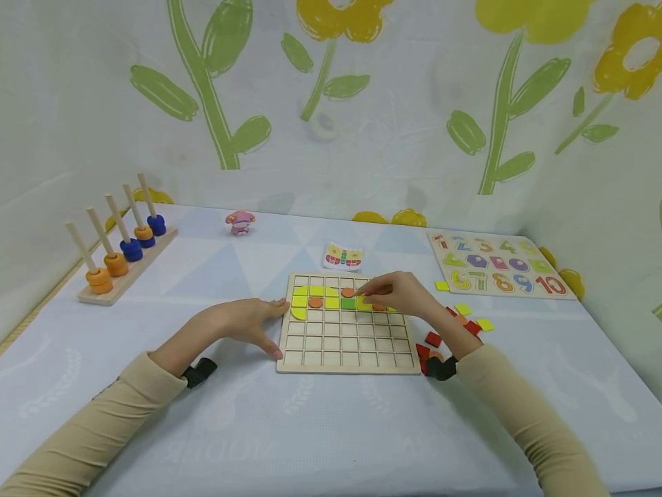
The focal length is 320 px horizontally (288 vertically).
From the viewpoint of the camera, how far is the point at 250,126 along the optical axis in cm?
68.0

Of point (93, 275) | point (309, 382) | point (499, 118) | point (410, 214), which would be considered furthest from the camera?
point (410, 214)

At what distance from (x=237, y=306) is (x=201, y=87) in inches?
18.56

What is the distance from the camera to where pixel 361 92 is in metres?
0.635

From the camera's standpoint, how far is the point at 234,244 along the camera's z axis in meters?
0.698

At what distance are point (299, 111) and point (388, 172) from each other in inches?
9.54

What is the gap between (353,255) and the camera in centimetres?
70.2

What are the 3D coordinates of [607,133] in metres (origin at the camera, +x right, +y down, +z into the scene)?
(0.595, -0.276, 0.644)

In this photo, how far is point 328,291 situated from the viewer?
60.6 cm

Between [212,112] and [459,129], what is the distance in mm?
514

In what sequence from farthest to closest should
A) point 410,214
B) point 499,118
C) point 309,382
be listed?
point 410,214, point 499,118, point 309,382

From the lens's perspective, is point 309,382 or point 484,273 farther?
point 484,273

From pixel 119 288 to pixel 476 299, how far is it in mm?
648

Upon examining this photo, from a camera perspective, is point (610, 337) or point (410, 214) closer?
point (610, 337)

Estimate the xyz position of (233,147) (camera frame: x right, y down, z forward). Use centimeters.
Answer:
(-20.4, -23.7, 70.7)

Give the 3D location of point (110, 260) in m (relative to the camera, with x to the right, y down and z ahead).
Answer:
(-0.355, 0.022, 0.560)

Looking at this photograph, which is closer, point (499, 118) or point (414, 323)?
point (414, 323)

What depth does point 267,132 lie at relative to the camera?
27.21 inches

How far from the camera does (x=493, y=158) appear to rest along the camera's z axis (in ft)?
2.378

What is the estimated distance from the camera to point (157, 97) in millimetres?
636

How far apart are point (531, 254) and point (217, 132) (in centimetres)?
79.2

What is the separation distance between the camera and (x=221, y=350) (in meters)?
0.491

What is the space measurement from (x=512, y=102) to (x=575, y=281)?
45.7 centimetres
